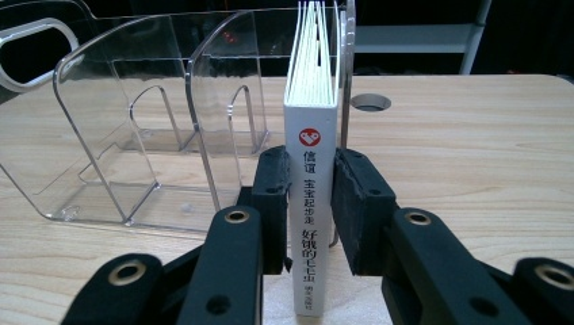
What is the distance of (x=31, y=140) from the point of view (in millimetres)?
224

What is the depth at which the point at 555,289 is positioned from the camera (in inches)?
2.10

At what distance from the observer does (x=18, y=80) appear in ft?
0.70

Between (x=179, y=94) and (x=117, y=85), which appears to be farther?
(x=179, y=94)

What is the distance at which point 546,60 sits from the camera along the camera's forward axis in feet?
6.00

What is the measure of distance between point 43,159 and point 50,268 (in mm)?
88

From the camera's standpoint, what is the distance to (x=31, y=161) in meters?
0.23

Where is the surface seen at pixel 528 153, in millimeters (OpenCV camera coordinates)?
(220, -8, 266)

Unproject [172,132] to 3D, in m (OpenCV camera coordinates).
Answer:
(-0.132, -0.035, 0.341)

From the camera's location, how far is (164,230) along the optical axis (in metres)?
0.23

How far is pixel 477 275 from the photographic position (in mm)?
53

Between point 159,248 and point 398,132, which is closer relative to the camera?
point 159,248

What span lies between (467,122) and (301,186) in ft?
0.95

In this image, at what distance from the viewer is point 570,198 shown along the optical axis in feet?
0.72

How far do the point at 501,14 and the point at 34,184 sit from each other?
7.457 ft

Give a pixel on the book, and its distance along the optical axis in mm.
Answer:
(310, 203), 102 mm

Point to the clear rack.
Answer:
[122, 136]

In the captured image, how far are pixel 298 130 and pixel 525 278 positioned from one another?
0.203 ft

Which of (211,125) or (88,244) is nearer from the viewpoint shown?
(211,125)
